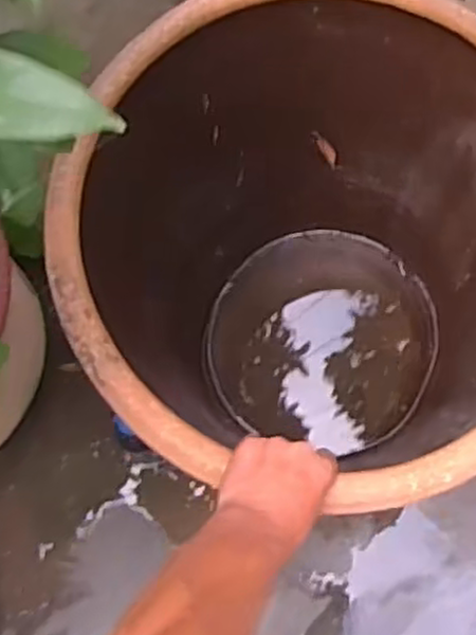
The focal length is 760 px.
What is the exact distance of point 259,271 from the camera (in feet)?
6.186

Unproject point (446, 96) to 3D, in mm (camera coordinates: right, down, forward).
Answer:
(248, -262, 857)

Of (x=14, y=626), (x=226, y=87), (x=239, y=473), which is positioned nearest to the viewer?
(x=239, y=473)

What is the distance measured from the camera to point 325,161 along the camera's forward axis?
3.376ft

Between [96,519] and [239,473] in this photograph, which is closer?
[239,473]

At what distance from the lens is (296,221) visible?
3.857ft

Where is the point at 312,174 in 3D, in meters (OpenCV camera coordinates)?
(0.108, -0.208, 1.073)

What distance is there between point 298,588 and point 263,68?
767mm

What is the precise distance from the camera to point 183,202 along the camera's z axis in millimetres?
1005

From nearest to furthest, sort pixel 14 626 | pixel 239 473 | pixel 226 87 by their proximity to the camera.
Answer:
pixel 239 473, pixel 226 87, pixel 14 626

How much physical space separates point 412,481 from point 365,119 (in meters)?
0.510

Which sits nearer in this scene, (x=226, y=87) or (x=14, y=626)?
(x=226, y=87)

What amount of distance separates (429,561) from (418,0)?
0.824 m

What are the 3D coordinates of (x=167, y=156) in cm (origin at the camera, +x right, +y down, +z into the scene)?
(-8.5, -19.9, 92.8)

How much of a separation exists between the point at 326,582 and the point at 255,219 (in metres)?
0.561

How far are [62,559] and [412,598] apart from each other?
547 mm

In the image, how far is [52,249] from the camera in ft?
2.343

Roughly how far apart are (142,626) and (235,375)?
1.583 meters

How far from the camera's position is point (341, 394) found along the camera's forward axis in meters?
2.368

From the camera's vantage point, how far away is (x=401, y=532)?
1181mm

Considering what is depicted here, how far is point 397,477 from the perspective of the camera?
2.069 feet

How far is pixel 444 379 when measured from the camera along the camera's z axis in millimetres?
1087
